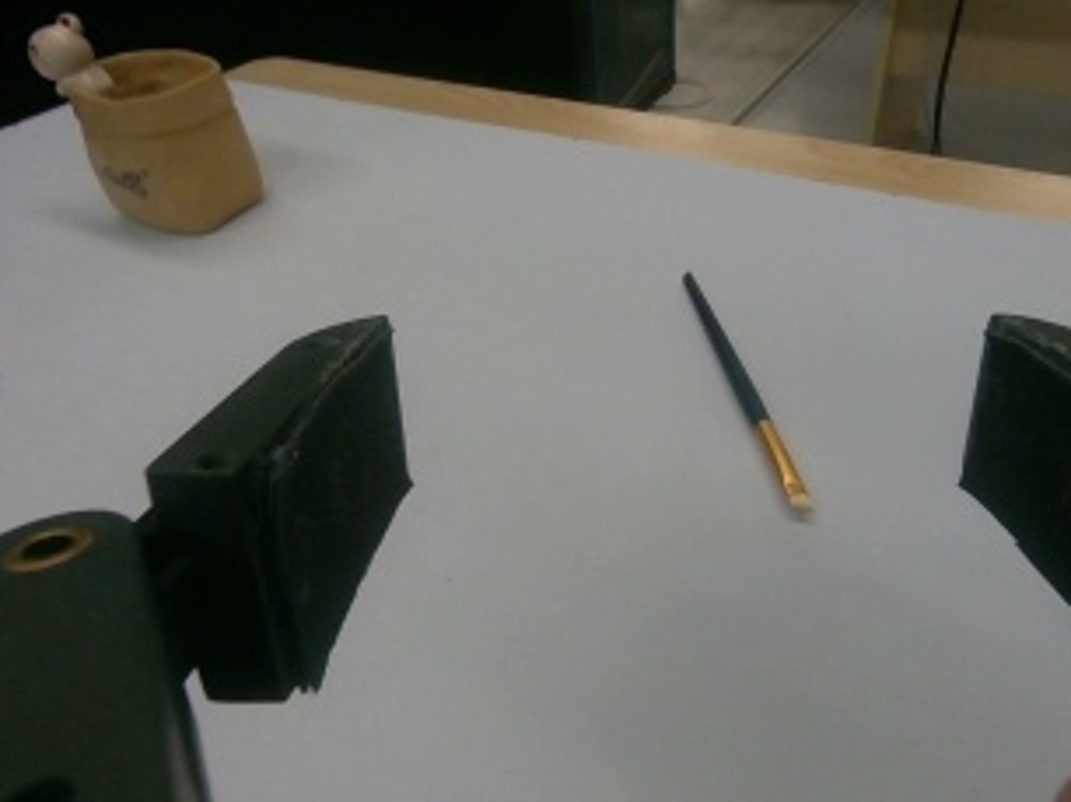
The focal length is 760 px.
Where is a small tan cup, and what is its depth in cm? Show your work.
Location: (173, 155)
Edges: (132, 53), (200, 233)
Size in the image = √((200 - 132)² + (233 - 53)²) = 192 px
True size ≈ 10.6 cm
Depth = focal length × true size / size in the image = 760 × 10.6 / 192 = 42.0 cm
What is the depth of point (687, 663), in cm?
21.9
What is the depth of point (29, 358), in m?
0.340
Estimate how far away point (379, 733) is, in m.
0.208
